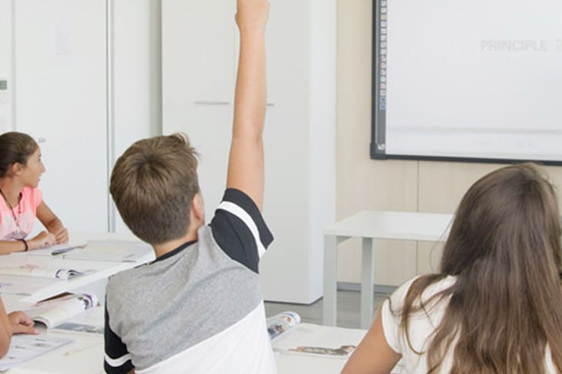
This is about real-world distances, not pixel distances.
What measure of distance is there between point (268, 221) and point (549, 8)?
2000 mm

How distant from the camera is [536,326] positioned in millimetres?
1853

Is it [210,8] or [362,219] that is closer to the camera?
[362,219]

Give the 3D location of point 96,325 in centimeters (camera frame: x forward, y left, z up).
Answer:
(283, 49, -37)

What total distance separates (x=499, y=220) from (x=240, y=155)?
566 millimetres

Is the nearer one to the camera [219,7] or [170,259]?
[170,259]

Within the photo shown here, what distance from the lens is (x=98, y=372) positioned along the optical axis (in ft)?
7.79

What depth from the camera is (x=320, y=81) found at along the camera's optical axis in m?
6.17

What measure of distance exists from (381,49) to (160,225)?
4383 millimetres

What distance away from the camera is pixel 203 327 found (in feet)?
6.65

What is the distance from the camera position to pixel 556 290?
73.5 inches

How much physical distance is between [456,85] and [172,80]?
1.66 meters

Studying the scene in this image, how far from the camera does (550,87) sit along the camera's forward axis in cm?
596

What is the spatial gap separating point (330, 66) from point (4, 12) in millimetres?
2055

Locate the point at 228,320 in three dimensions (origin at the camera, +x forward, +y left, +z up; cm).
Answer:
(203, 10, -25)

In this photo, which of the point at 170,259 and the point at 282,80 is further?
the point at 282,80

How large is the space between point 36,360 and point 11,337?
131 mm

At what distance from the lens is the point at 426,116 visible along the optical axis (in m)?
6.23

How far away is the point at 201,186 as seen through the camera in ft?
21.2

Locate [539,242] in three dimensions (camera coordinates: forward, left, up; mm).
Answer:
(1870, -456, -98)

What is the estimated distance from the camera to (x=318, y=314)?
5.98m

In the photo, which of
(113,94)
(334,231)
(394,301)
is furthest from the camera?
(113,94)

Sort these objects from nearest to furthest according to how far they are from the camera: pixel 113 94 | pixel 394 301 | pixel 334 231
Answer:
pixel 394 301, pixel 334 231, pixel 113 94
